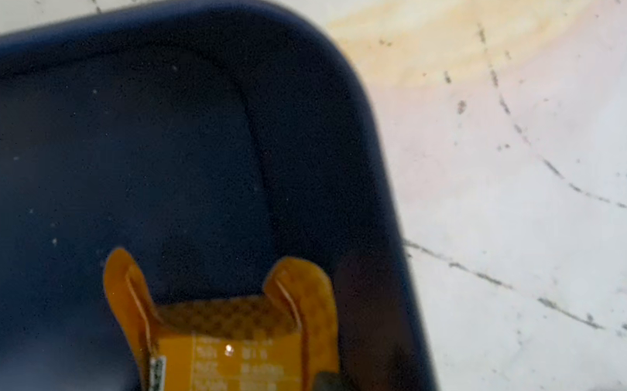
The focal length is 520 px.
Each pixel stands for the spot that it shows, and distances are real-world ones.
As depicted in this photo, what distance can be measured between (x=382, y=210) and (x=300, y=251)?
1.78 inches

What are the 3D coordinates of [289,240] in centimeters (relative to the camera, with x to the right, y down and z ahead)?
(-0.6, 0.9, 12.8)

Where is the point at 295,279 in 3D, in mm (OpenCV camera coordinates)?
(-5, 15, 112)

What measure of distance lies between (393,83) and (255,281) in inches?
2.35

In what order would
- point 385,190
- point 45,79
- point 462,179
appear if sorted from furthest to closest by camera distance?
point 462,179
point 45,79
point 385,190

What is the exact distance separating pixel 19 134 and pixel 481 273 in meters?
0.124

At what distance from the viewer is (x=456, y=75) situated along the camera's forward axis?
154 mm

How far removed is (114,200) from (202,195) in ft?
0.069

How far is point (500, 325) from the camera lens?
16.7cm

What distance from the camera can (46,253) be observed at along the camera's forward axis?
0.111 meters

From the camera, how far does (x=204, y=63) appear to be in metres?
0.122

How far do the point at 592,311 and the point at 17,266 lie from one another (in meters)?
0.153

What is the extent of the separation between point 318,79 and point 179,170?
5.3cm

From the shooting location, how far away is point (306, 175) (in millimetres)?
104

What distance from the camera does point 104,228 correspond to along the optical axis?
116 millimetres

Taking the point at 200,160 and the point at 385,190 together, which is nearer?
the point at 385,190

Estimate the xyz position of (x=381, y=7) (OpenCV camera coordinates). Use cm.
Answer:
(1.7, -4.6, 14.3)

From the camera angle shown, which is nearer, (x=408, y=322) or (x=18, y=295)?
(x=408, y=322)

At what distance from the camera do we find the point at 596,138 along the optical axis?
0.570 ft

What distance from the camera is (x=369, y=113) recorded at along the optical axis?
7.6 cm

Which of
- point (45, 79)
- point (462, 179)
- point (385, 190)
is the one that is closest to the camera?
point (385, 190)

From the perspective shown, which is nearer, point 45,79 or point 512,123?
point 45,79

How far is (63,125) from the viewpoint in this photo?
0.109 m
